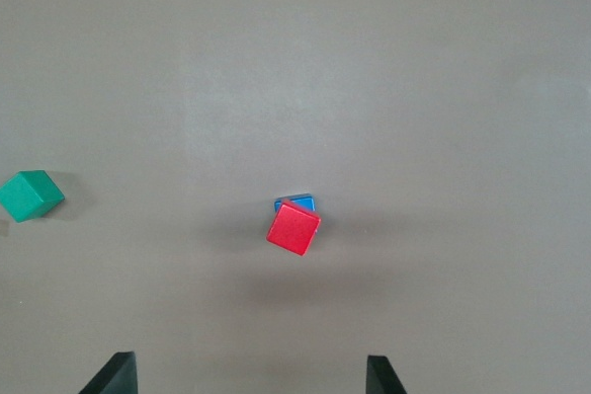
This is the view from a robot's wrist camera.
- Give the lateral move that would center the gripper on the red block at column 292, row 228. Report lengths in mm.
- Right by 27mm
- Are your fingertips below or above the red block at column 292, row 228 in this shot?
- Below
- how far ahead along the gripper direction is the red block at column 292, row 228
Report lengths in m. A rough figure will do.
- 0.29m
